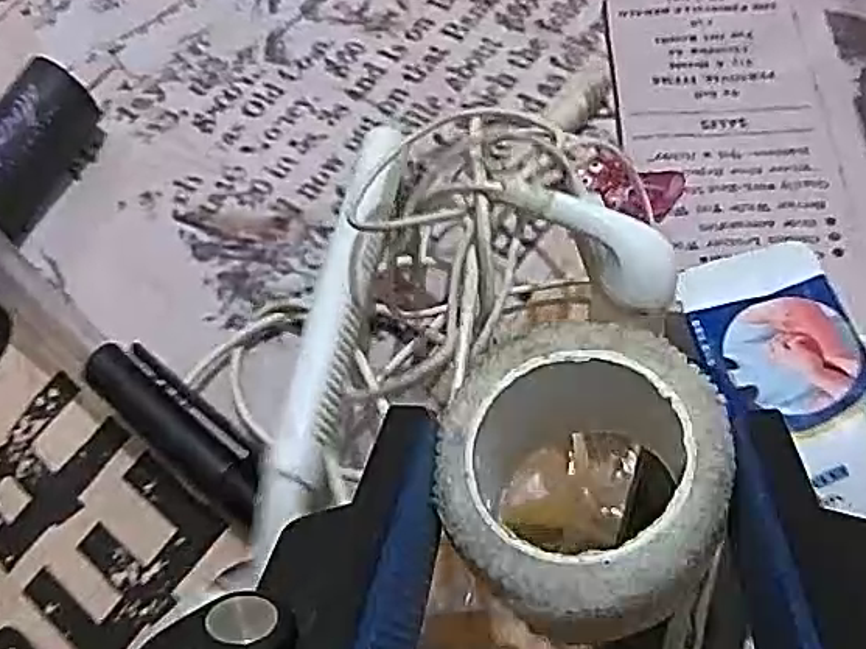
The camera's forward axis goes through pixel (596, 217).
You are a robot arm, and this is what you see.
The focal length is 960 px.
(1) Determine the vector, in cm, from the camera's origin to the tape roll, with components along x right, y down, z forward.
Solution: [-0.3, 2.3, 12.3]
